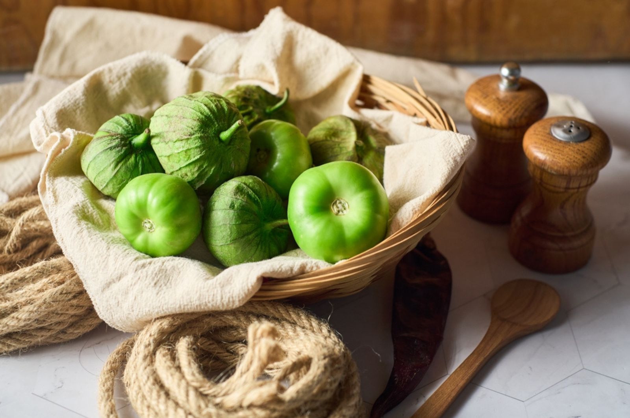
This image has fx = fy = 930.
- How long is the pile of tomatillo from one end to the other? No need to be exact.
- approximately 0.19 meters
- what's the real distance the pile of tomatillo located at (242, 178) to the spoon bowl located at (525, 303)
No need to be exact.
- approximately 0.20 meters
